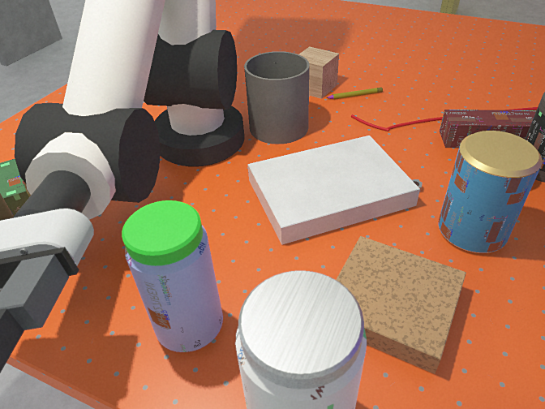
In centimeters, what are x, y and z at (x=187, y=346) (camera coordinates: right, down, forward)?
(-7.2, 12.1, 38.7)

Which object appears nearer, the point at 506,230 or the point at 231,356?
the point at 231,356

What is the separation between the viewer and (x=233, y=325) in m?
0.418

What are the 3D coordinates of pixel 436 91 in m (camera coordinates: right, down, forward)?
(0.270, -0.186, 0.732)

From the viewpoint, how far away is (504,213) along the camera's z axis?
426 millimetres

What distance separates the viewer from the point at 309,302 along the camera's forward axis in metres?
0.266

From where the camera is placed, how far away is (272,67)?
2.121ft

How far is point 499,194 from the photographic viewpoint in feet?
1.348

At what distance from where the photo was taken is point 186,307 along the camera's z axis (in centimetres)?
35.4

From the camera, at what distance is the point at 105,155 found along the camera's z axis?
1.369 feet

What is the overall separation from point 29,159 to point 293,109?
0.322 meters

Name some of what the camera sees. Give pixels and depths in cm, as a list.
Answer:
- jar [174,273]: 32.6 cm
- box [330,187]: 51.7 cm
- can [487,190]: 41.3 cm

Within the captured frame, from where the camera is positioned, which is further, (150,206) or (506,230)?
(506,230)

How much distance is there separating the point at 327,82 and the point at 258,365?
1.857ft

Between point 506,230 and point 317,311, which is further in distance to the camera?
point 506,230

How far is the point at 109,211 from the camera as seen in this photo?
543mm

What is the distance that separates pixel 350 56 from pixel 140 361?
2.177 ft

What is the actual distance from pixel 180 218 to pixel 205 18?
298mm
